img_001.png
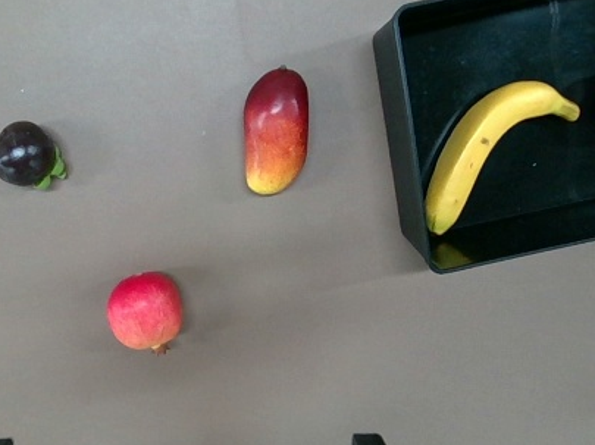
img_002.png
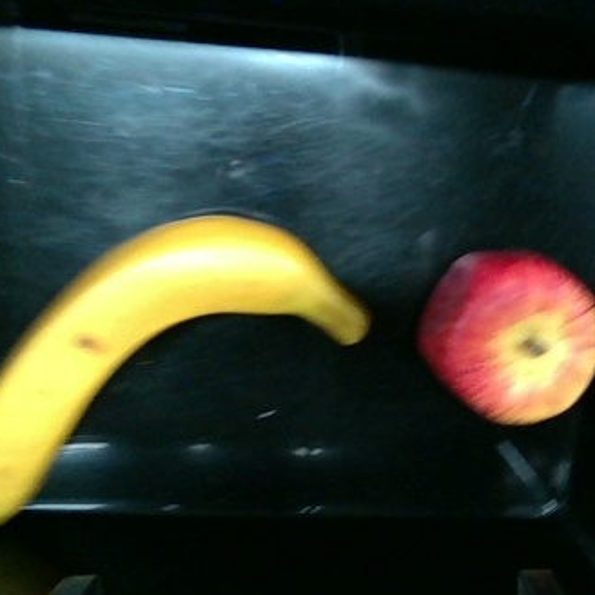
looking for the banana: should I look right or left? Left.
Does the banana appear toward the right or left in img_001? Right.
